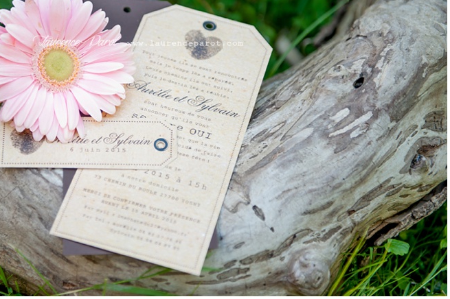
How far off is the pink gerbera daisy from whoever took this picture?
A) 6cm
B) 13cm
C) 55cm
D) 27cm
C
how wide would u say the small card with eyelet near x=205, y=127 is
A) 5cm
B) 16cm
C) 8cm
C
